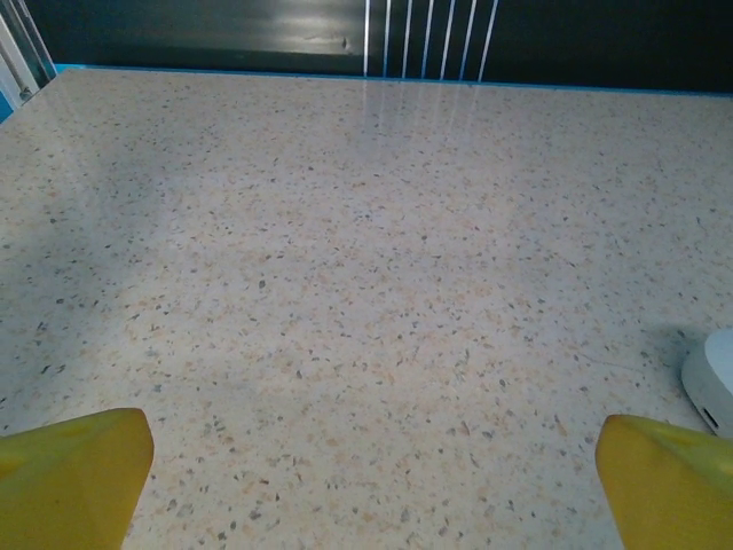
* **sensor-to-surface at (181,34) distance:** 40.9 centimetres
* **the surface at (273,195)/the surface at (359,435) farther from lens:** the surface at (273,195)
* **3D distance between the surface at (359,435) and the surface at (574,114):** 32.8 centimetres
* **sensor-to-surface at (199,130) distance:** 33.2 centimetres
